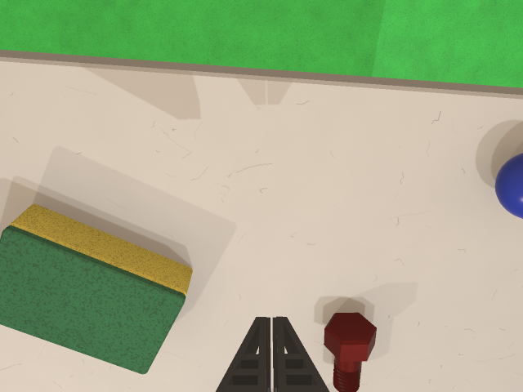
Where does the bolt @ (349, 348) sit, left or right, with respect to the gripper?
Right

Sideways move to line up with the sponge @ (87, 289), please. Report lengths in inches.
4 in to the left

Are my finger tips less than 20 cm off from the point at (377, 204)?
Yes

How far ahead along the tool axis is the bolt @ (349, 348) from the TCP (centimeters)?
Around 8 cm

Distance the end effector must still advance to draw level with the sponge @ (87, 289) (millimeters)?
Around 77 mm

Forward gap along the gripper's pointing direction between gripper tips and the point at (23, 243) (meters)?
Around 0.08 m

